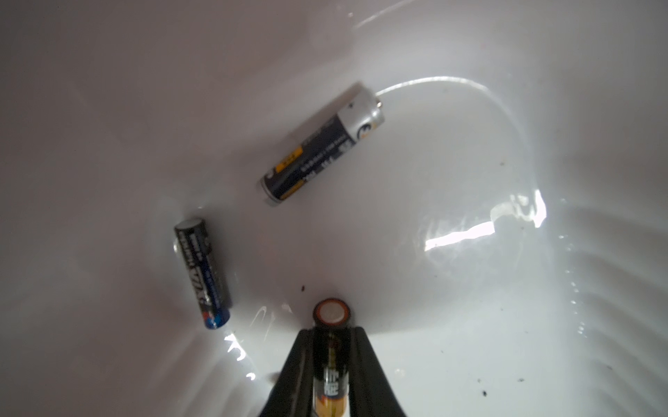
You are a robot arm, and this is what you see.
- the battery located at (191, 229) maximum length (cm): 4
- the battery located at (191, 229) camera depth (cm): 8
